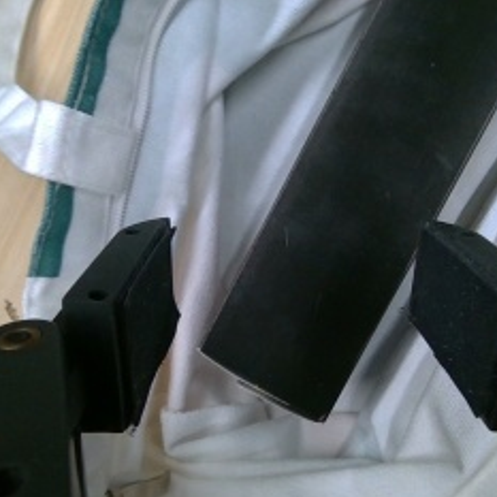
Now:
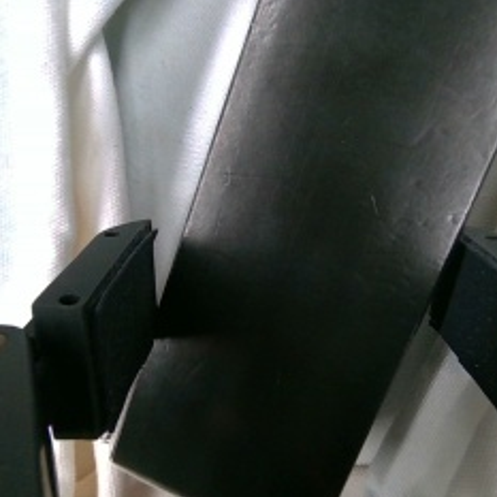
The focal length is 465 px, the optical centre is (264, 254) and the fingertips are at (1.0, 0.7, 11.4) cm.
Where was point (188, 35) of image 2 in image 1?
[274, 99]
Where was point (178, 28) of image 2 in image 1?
[267, 95]
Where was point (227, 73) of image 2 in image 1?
[297, 126]
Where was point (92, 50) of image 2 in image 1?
[216, 100]
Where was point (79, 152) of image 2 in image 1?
[199, 159]
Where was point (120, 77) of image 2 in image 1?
[227, 119]
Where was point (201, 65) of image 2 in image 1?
[280, 119]
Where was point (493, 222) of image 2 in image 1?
[472, 221]
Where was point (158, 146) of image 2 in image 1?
[242, 166]
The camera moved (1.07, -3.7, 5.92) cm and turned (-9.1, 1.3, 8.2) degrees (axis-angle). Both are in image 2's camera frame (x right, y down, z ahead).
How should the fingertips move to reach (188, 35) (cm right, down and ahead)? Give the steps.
In image 1: (274, 99)
Lens distortion: small
Without the rotation = (274, 99) rotated by (9.1, -1.3, -8.2) degrees = (234, 13)
Disparity in x = 234 - 188 = 46 px
Pixels from centre = 234 - 264 = -30 px
Depth = (focal length * move right - pixels from centre * move ahead) / disparity = (465 * 1.07 - (-30) * 5.92) / 46 = (497.55 - (-177.6)) / 46 = 675.15 / 46 = 14.7 cm
Right of the camera = (x - centre x) * depth / focal length = (188 - 264) * 14.7 / 465 = -2.4 cm
Down from the camera = (y - centre y) * depth / focal length = (35 - 254) * 14.7 / 465 = -6.9 cm
From the fingertips = (right, down, depth) - fingertips = (-2.4, -6.9, 14.7) - (1.0, 0.7, 11.4) = (-3.4, -7.6, 3.3) cm
Would closing now pinch that exact spot? no
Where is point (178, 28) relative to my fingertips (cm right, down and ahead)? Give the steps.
In image 1: (267, 95)
Lens distortion: small
Without the rotation = (267, 95) rotated by (9.1, -1.3, -8.2) degrees = (226, 9)
Disparity in x = 226 - 178 = 48 px
Pixels from centre = 226 - 264 = -38 px
Depth = (focal length * move right - pixels from centre * move ahead) / disparity = (465 * 1.07 - (-38) * 5.92) / 48 = (497.55 - (-224.96)) / 48 = 722.51 / 48 = 15.1 cm
Right of the camera = (x - centre x) * depth / focal length = (178 - 264) * 15.1 / 465 = -2.8 cm
Down from the camera = (y - centre y) * depth / focal length = (28 - 254) * 15.1 / 465 = -7.3 cm
From the fingertips = (right, down, depth) - fingertips = (-2.8, -7.3, 15.1) - (1.0, 0.7, 11.4) = (-3.8, -8.0, 3.7) cm
Would closing now pinch that exact spot? no
